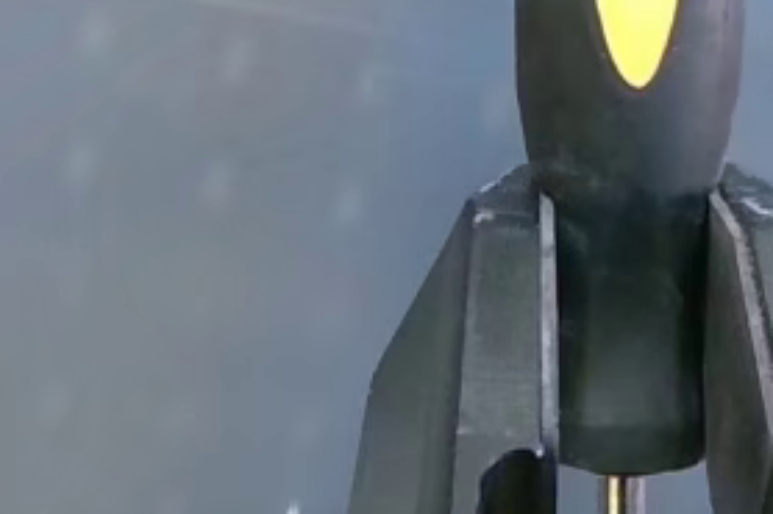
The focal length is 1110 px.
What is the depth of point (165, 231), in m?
0.20
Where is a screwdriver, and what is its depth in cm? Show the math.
Pixel: (629, 4)
Endpoints: (515, 45), (741, 45)
Size in the image = 741 - 515 = 226 px
Real size ≈ 2.2 cm
Distance from the camera = focal length × real size / size in the image = 1110 × 2.2 / 226 = 10.8 cm
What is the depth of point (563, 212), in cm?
10.8
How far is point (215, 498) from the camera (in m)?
0.22
